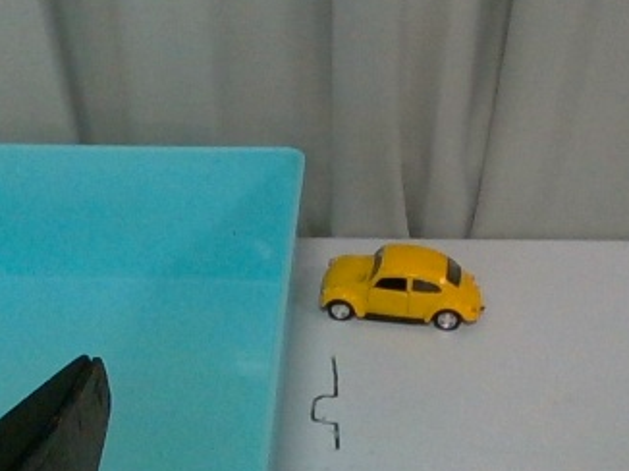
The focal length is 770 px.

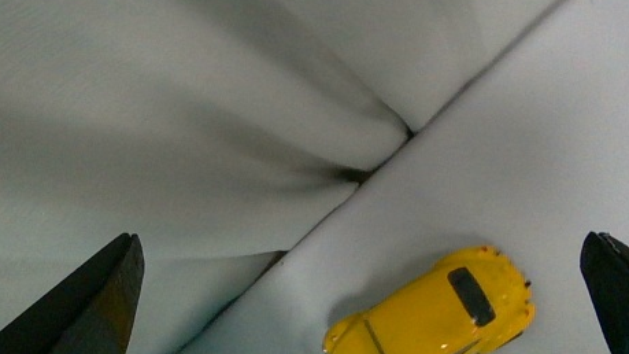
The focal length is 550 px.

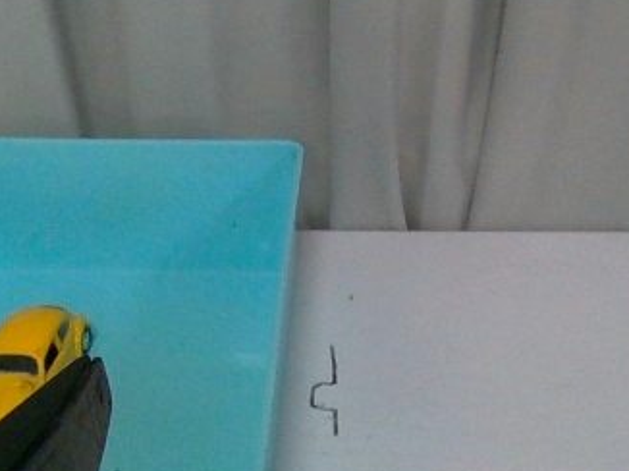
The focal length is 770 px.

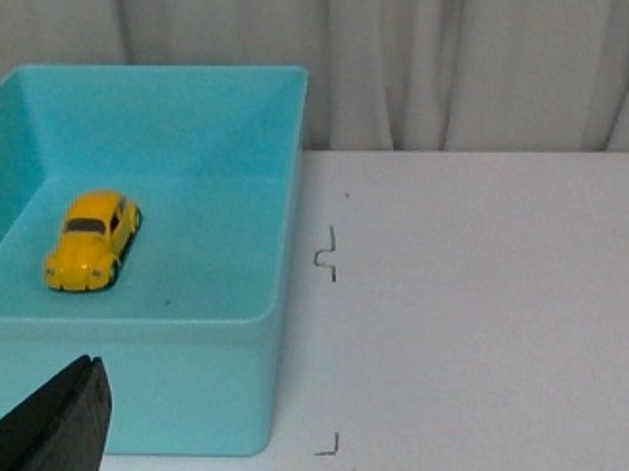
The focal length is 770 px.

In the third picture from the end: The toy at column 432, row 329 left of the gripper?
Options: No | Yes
No

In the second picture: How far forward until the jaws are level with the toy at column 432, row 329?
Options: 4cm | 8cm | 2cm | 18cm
8cm

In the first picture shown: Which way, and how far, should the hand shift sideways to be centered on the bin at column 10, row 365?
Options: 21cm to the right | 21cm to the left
21cm to the left

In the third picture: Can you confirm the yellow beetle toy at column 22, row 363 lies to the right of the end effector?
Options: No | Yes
No

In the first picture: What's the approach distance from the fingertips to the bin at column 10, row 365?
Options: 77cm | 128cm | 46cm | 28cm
28cm

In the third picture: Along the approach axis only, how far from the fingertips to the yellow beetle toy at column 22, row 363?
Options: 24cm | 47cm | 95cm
24cm

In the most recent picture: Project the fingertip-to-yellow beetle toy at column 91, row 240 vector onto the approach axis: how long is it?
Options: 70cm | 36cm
36cm

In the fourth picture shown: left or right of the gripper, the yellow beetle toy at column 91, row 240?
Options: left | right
left

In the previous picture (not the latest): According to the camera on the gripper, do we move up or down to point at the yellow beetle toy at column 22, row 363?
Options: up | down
down

